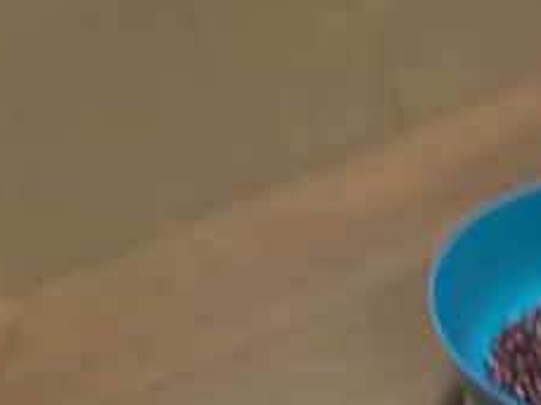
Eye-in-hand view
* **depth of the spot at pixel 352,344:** 509 mm
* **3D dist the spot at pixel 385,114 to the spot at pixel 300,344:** 258 mm
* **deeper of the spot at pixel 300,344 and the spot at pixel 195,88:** the spot at pixel 195,88
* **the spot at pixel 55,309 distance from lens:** 592 mm
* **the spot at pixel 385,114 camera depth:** 698 mm
